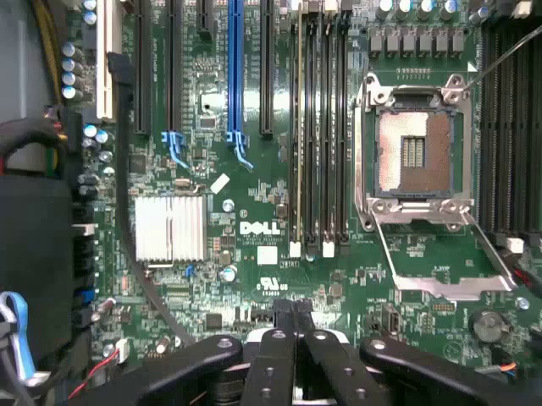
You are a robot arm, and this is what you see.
In cm, what is the displacement from the camera's optical center to the heatsink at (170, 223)? Use the axes x right, y down, z forward.
Answer: -6.3, 1.1, 21.2
